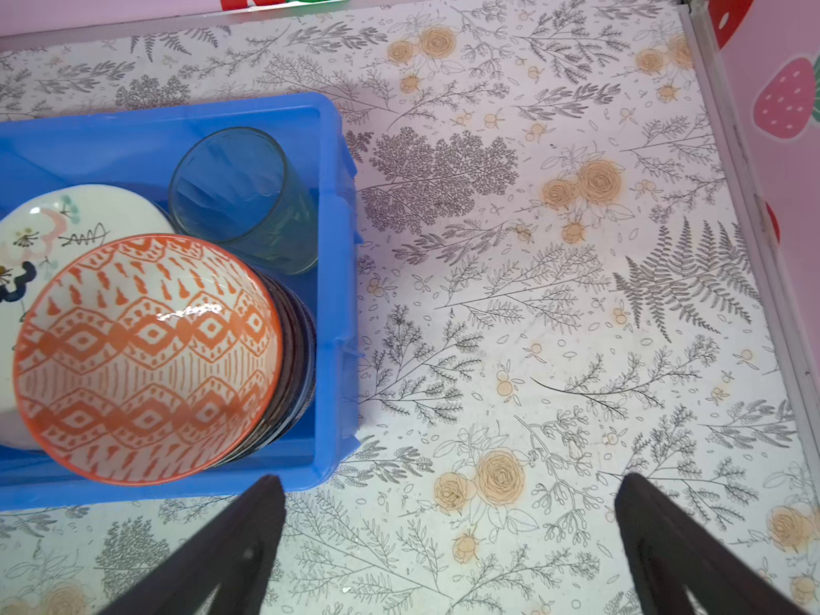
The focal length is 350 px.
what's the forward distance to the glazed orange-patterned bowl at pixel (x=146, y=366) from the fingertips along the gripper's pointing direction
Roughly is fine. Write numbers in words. four inches
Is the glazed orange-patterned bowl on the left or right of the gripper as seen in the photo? left
